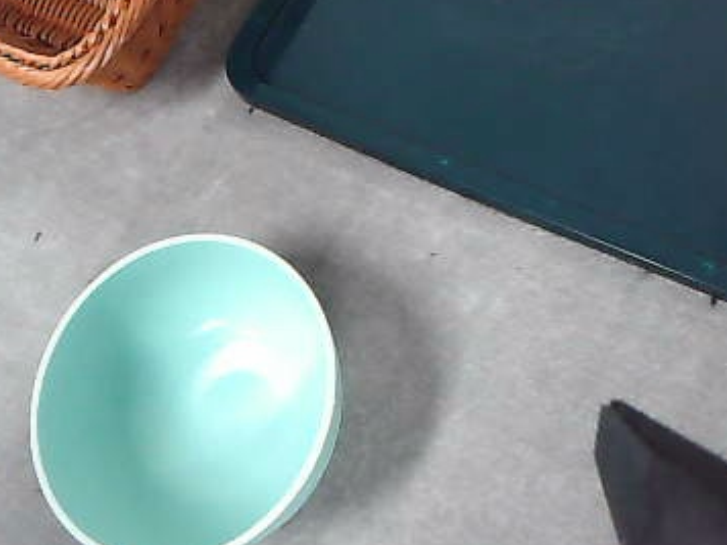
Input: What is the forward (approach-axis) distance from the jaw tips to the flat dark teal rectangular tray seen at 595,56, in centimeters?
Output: Still 27.2 centimetres.
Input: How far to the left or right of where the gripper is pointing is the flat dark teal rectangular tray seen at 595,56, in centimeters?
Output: It's 12.7 centimetres right.
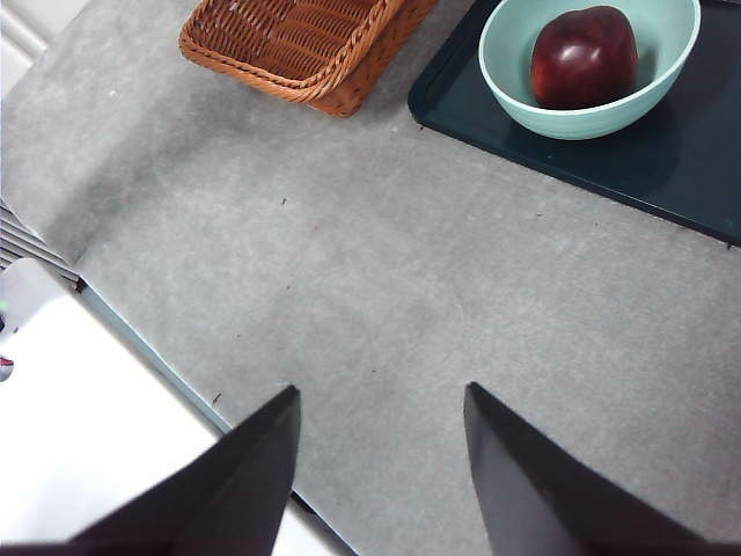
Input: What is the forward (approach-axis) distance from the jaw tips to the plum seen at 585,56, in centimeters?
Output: Still 21.3 centimetres.
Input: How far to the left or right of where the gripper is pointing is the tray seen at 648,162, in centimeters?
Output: It's 16.1 centimetres right.
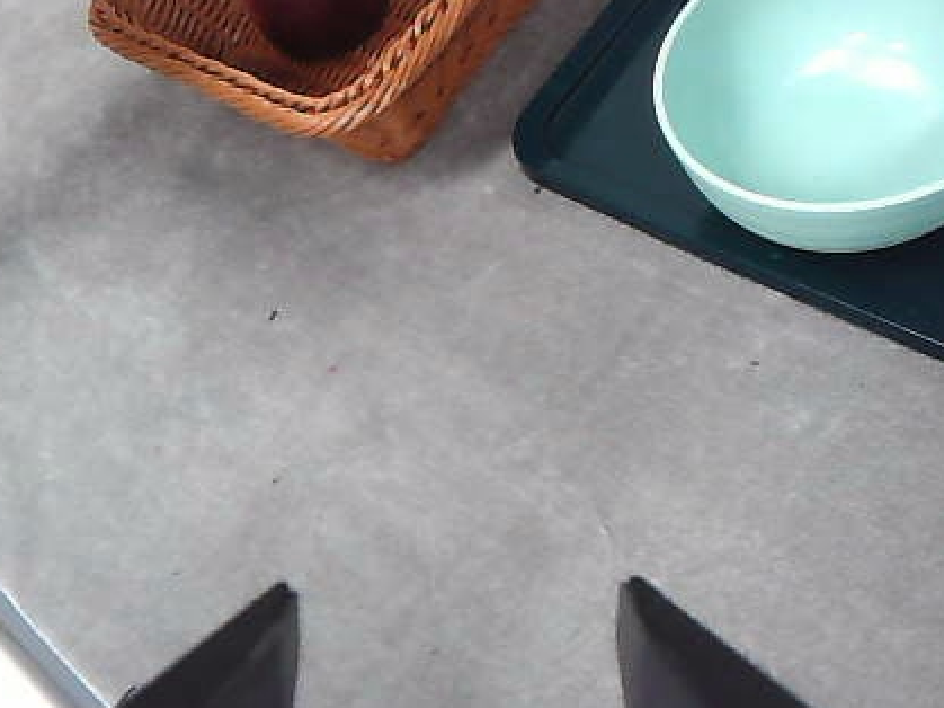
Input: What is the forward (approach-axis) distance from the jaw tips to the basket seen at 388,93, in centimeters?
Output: Still 28.7 centimetres.
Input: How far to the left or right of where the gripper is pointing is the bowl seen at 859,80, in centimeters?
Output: It's 14.8 centimetres right.
